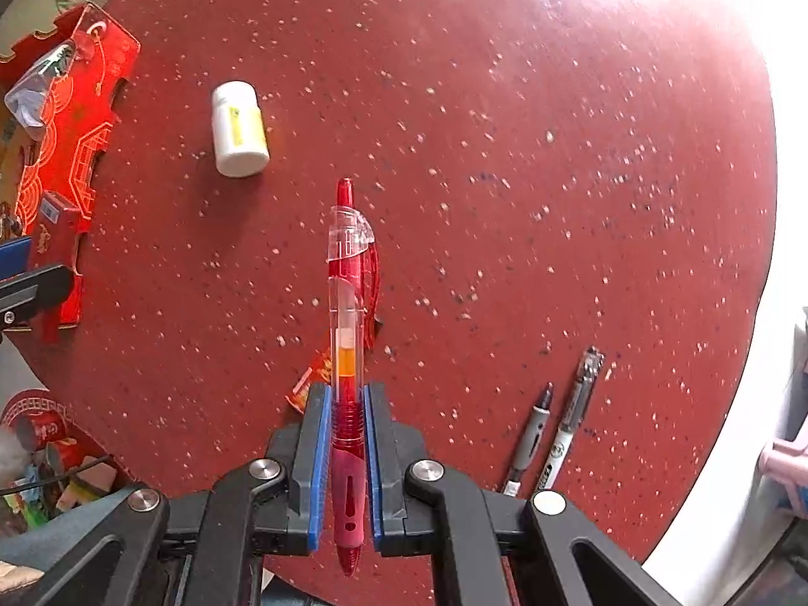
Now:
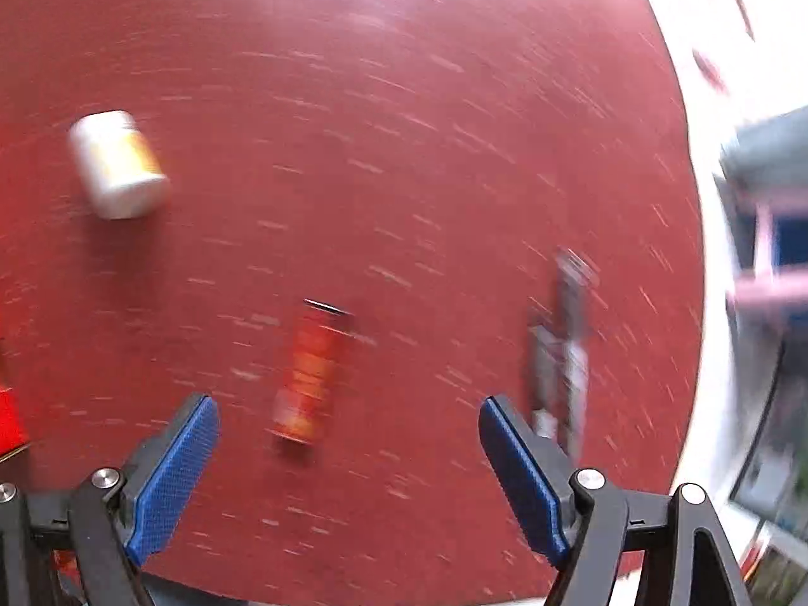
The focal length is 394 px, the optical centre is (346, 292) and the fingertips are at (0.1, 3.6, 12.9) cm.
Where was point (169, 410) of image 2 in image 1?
[213, 347]
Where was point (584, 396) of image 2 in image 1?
[554, 478]
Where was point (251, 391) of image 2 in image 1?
[283, 357]
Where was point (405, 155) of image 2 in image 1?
[484, 209]
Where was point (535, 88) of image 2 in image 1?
[625, 187]
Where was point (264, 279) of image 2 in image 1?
[326, 270]
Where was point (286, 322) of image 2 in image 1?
[332, 312]
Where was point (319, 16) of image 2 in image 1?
[452, 56]
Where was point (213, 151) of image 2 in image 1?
[321, 147]
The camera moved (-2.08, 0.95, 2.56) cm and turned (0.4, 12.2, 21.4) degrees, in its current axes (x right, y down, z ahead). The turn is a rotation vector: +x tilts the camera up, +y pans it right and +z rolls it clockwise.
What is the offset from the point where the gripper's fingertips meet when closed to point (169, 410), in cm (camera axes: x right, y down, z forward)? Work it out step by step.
Same point in image 1: (213, 347)
Lens distortion: too large to triangulate
Estimated depth ≈ 20.0 cm
Right of the camera ≈ -10.0 cm
Down from the camera ≈ 6.7 cm
Offset = (right, down, depth) - fingertips = (-10.0, 6.7, 20.0) - (0.1, 3.6, 12.9) = (-10.1, 3.1, 7.1) cm
Between the fingers? no
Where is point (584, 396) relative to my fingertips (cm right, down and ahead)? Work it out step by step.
Same point in image 1: (554, 478)
Lens distortion: too large to triangulate
Estimated depth ≈ 19.5 cm
Right of the camera ≈ 14.0 cm
Down from the camera ≈ 6.1 cm
Offset = (right, down, depth) - fingertips = (14.0, 6.1, 19.5) - (0.1, 3.6, 12.9) = (13.9, 2.5, 6.6) cm
Between the fingers? no
